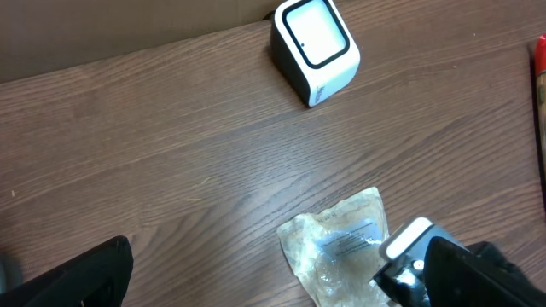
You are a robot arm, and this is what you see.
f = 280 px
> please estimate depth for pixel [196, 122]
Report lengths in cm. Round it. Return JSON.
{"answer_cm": 39}
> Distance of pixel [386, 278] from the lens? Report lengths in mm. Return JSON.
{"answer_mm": 191}
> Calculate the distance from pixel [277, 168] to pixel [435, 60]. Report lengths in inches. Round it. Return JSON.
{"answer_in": 13}
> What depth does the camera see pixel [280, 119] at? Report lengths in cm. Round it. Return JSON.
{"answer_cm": 40}
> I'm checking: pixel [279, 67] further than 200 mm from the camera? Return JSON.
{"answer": true}
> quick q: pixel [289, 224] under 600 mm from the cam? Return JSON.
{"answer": true}
